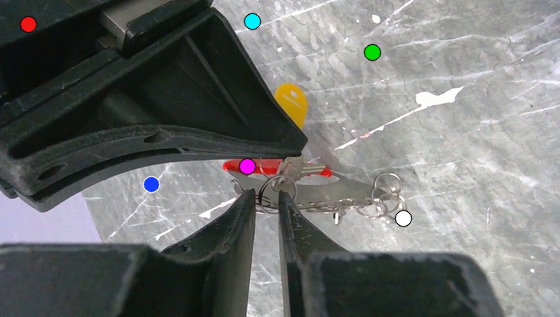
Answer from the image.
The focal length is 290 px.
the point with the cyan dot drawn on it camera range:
29.7 centimetres.
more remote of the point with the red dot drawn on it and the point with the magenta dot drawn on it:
The point with the magenta dot drawn on it.
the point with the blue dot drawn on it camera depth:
42.6 centimetres.
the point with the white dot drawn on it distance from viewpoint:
25.7 centimetres.
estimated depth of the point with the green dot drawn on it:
24.6 centimetres.
